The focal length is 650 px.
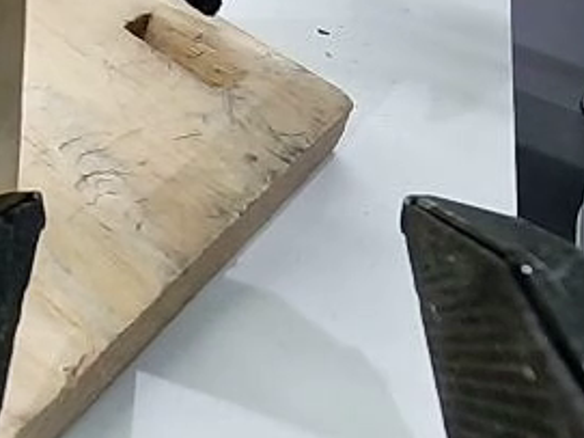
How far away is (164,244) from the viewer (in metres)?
0.146

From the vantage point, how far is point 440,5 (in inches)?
11.73

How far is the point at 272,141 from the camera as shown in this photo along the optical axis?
180mm

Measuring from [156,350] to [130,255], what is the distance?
0.090 feet

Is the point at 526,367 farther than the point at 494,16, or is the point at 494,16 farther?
the point at 494,16

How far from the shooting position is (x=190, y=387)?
0.502 ft

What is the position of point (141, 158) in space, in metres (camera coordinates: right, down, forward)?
(-0.038, -0.015, 0.159)

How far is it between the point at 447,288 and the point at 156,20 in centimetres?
14.8

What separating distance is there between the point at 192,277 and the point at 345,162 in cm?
8.1

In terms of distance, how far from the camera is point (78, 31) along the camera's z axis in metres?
0.186

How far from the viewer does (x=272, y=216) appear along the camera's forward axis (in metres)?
0.191

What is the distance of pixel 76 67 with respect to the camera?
17.6 centimetres

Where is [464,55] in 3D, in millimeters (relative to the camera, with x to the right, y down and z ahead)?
(72, -69, 276)

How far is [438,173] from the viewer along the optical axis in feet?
0.739

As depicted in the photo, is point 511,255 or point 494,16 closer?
point 511,255

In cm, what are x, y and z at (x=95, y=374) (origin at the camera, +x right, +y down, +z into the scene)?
(-4.1, 3.2, 13.4)

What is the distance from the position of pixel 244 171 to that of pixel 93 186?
0.132 feet

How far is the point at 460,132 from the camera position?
0.799 feet

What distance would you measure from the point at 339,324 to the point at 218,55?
0.088 metres

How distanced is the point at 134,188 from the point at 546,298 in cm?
10.6
